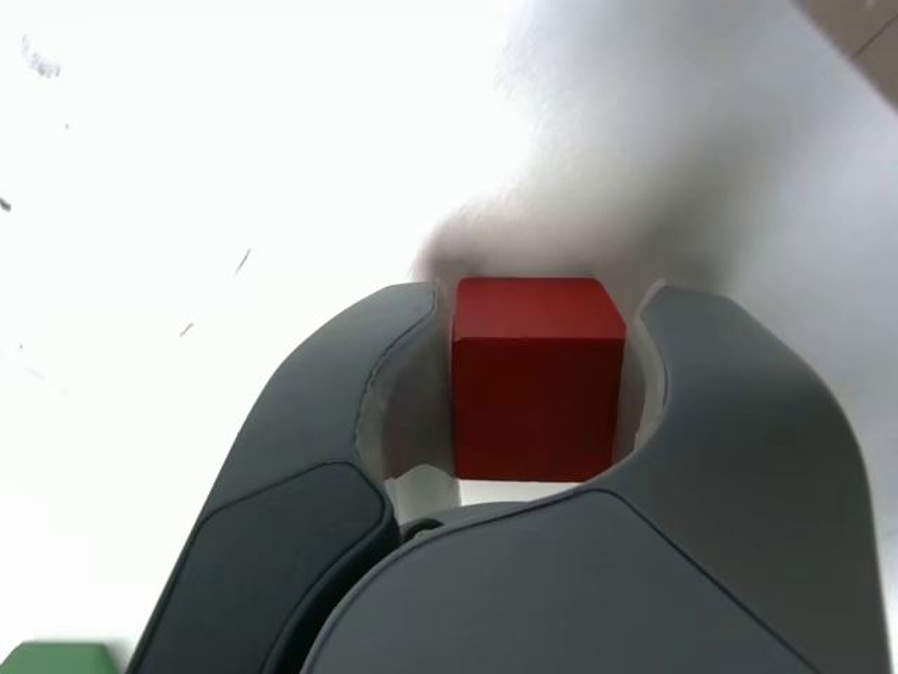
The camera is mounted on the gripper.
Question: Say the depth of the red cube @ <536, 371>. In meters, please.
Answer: Approximately 0.116 meters.

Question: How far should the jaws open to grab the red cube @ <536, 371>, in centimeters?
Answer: My estimate is 3.5 centimeters.

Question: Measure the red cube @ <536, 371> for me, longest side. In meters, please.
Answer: close to 0.052 meters

